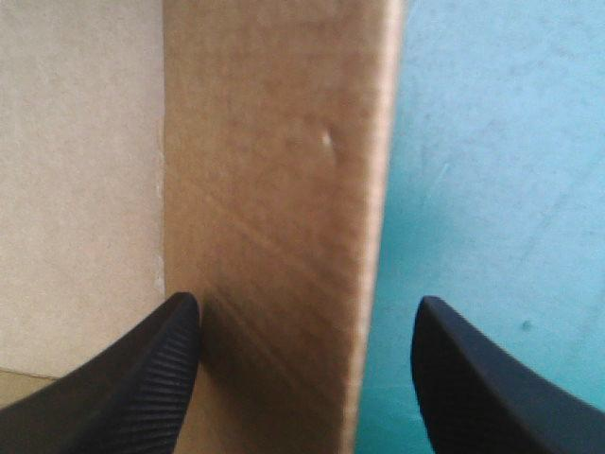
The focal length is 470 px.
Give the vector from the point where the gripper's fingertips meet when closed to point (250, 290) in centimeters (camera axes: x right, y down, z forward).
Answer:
(-1.3, -1.3, -1.8)

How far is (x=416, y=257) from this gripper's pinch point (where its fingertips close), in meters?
0.069

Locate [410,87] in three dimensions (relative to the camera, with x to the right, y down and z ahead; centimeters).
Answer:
(3.8, -4.1, 16.4)

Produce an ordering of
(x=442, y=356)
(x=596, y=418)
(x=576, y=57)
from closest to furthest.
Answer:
(x=596, y=418) → (x=442, y=356) → (x=576, y=57)

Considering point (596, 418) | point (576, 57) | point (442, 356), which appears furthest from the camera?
point (576, 57)

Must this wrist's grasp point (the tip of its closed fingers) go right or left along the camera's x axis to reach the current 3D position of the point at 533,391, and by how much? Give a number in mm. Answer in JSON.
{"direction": "right", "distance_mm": 37}

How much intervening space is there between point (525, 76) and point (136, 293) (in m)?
0.163

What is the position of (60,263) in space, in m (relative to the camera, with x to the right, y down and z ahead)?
(-0.095, 0.023, 0.186)

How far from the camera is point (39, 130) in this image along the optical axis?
17.5cm

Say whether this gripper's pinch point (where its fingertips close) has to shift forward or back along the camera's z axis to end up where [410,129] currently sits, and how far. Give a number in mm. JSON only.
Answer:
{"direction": "forward", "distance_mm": 45}

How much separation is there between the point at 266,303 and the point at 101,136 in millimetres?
111

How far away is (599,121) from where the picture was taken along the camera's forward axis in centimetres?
16.0

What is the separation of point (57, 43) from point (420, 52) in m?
0.128

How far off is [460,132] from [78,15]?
14.1 centimetres

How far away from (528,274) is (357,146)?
130mm

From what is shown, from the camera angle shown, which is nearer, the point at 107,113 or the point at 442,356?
the point at 442,356

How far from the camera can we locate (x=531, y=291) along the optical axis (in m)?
0.174

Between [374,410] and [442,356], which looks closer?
[442,356]

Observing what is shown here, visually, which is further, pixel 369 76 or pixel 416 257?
pixel 416 257

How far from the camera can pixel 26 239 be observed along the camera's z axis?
0.606ft

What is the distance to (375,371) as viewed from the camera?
187 mm

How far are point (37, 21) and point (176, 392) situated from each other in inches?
5.54

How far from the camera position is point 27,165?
7.01 inches

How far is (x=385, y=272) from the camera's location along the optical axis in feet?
0.585

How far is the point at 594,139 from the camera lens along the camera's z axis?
16.1cm

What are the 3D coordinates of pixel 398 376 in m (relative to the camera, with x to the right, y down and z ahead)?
(0.038, 0.068, 0.186)

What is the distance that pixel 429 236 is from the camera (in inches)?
6.85
